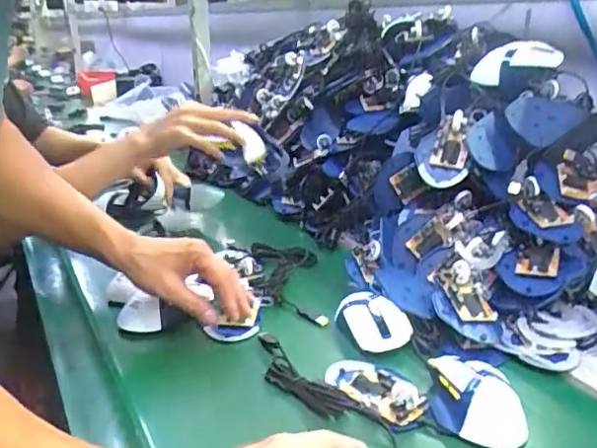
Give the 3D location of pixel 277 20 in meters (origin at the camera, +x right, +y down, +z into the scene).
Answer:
(-0.075, -0.738, 2.107)

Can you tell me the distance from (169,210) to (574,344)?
29.14 inches

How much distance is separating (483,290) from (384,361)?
6.63 inches

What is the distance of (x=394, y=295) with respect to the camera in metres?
0.719

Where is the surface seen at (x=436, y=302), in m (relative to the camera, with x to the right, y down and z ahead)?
(0.165, 0.094, 0.695)

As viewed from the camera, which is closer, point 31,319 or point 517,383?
point 517,383

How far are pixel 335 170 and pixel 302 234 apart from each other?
0.448ft

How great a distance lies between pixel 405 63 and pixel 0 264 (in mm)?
821

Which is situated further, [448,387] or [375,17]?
[375,17]

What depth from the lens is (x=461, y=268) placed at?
28.29 inches

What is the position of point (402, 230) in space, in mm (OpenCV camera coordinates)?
(145, 9, 817)

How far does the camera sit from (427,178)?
85.0cm

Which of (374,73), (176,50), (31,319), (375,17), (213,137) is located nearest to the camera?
(213,137)

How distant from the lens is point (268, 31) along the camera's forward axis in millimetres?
2223

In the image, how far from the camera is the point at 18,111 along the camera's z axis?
129.2 centimetres

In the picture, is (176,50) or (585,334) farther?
(176,50)

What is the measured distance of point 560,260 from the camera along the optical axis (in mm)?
722

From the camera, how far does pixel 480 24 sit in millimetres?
1095

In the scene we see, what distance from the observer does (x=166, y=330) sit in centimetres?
69.9

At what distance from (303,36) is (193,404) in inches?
43.57

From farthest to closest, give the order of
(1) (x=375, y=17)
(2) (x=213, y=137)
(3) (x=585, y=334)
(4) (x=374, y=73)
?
1. (1) (x=375, y=17)
2. (4) (x=374, y=73)
3. (2) (x=213, y=137)
4. (3) (x=585, y=334)

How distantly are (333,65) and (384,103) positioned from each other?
0.169m

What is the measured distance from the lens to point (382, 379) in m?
0.592
